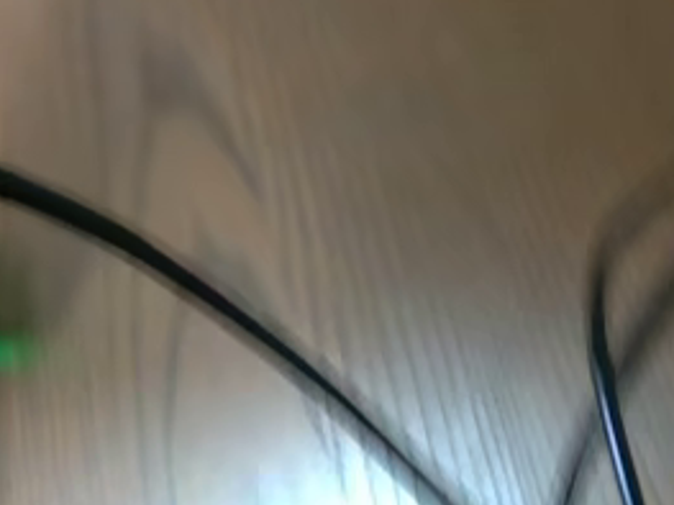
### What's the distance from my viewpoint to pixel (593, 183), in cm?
Roughly 26.7 cm from the viewpoint.

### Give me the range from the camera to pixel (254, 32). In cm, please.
Maybe 36.0 cm.

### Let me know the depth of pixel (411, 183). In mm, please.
Depth: 302 mm.

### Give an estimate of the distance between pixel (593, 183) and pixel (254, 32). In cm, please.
Roughly 16.6 cm in a straight line.

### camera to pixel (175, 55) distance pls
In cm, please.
That's 38.2 cm.

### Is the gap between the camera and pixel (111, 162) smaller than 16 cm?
no

